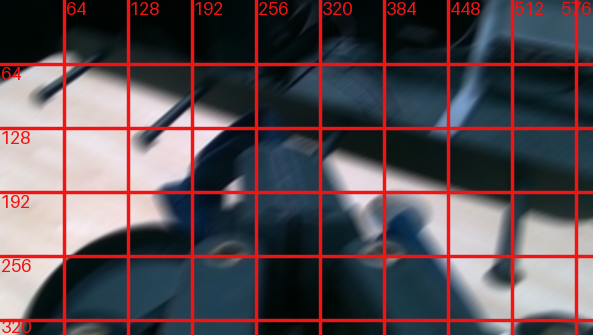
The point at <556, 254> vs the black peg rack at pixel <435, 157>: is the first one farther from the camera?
yes

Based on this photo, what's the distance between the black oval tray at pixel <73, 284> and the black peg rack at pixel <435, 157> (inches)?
roughly 11.4 in

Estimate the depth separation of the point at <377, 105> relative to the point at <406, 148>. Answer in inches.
57.8 in farther.

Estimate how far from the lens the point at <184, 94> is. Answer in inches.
Roughly 8.2 in.

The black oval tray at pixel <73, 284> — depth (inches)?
Depth: 13.0 in.

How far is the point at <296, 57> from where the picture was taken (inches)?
Close to 71.4 in.

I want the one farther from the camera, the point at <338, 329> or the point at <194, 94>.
It's the point at <194, 94>.

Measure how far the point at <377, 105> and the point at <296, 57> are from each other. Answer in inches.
About 15.7 in apart.

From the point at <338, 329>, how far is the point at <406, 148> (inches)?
About 4.1 in, straight-line.

